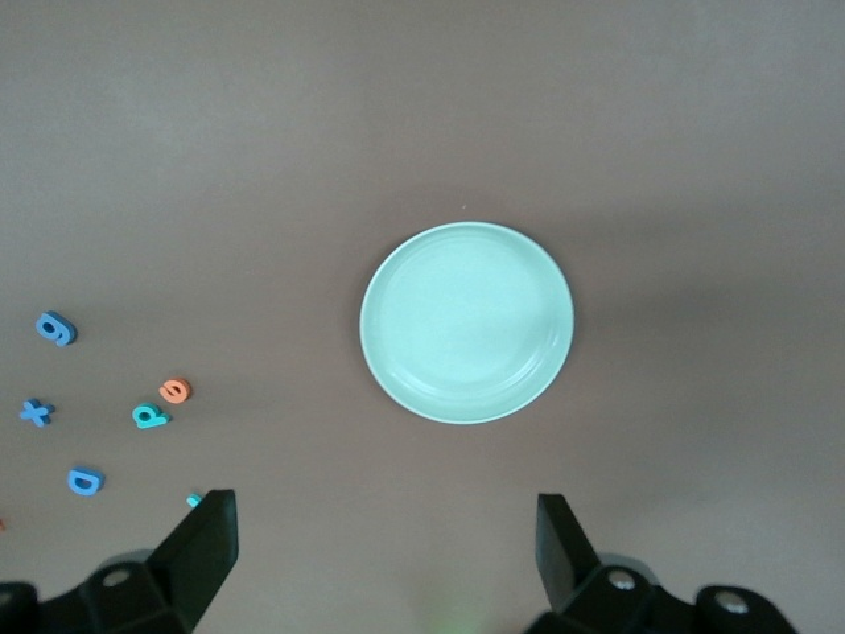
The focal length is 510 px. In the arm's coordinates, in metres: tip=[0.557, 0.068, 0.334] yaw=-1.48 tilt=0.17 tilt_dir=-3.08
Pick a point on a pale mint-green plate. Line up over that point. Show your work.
Pale mint-green plate: pixel (468, 322)
Spot straight below the gripper: (411, 282)
Error right in the picture: about 0.054 m
Error up in the picture: about -0.041 m
Picture right, in the arm's axes = (cos(yaw), sin(yaw)) = (cos(-1.48), sin(-1.48)) = (0.091, -0.996)
Picture up, in the arm's axes = (-sin(yaw), cos(yaw)) = (0.996, 0.091)
Move = error right * picture right + error up * picture up = 0.054 * (0.091, -0.996) + (-0.041) * (0.996, 0.091) = (-0.036, -0.058) m
Goal = tip + move = (0.557, 0.068) + (-0.036, -0.058) = (0.521, 0.010) m
Length of the move = sqrt((-0.036)^2 + (-0.058)^2) = 0.068 m
Lined up already (within 0.02 m)? 0.068 >= 0.02, so no
